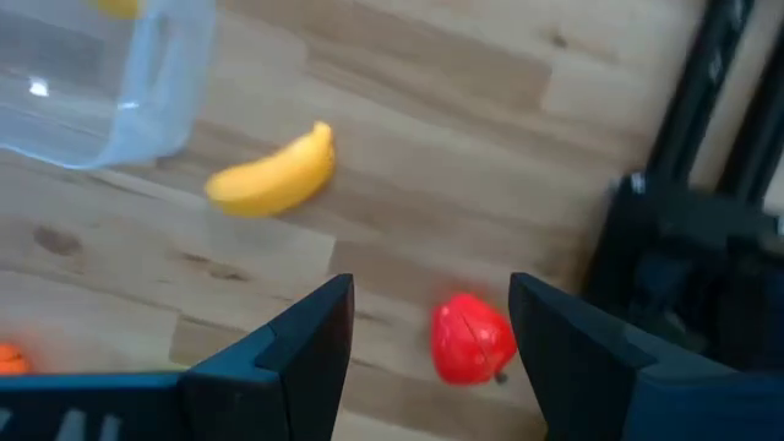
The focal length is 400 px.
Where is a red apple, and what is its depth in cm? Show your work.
Location: (472, 339)
Edges: (468, 293), (477, 383)
Size in pixels = √((477 − 468)² + (383 − 293)²) = 90 px
True size ≈ 5.7 cm
Distance from the camera = focal length × true size / size in pixels = 400 × 5.7 / 90 = 25.3 cm
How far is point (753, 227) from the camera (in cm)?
25.2
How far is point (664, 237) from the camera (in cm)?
25.6
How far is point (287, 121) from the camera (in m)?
0.284
